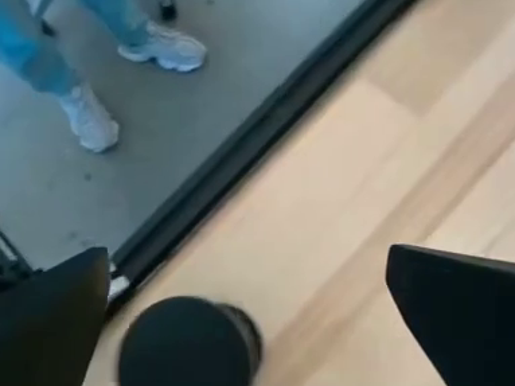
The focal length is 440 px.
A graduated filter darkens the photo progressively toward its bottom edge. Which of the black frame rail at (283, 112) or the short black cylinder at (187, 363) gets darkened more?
the short black cylinder
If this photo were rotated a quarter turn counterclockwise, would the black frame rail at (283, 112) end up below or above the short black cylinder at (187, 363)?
above
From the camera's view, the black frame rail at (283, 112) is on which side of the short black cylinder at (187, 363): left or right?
right
